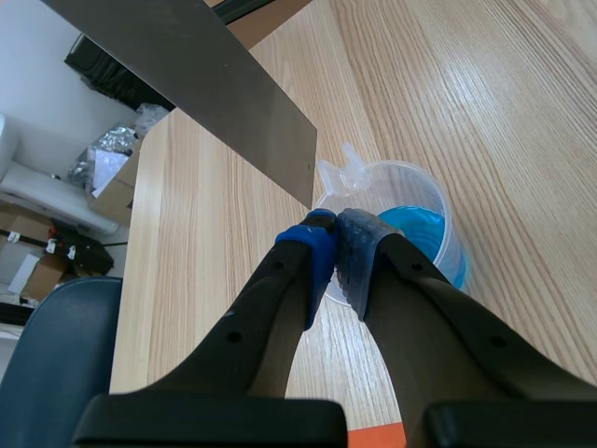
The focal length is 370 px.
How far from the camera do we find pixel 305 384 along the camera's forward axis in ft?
0.985

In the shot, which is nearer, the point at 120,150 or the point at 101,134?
the point at 120,150

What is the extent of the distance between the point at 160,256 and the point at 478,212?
15.37 inches

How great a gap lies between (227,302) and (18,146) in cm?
212.3

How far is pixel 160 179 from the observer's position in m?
0.570

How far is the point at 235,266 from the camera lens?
0.400 metres

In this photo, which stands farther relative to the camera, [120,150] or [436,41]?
[120,150]

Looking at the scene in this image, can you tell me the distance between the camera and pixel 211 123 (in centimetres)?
11.6

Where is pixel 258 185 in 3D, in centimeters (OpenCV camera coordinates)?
(-5.0, -5.3, 42.8)

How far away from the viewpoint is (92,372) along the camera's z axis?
19.03 inches

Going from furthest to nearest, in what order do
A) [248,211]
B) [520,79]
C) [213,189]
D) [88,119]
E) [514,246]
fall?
[88,119], [213,189], [248,211], [520,79], [514,246]

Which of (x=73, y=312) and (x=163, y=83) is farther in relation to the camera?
(x=73, y=312)

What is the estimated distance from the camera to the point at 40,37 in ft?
6.003

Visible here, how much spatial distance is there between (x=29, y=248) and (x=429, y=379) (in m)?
2.274

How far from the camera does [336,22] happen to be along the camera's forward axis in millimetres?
460

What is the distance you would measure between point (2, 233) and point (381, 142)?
5.504 ft

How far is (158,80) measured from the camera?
100mm

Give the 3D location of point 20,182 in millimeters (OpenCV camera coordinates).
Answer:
(-1399, -241, 1809)

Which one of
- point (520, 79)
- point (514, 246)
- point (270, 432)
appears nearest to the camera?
point (270, 432)

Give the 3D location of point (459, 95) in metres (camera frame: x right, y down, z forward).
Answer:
(0.138, -0.118, 0.318)

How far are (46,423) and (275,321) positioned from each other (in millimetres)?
539

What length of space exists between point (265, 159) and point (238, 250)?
278 millimetres

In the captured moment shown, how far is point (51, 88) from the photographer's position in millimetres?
1917
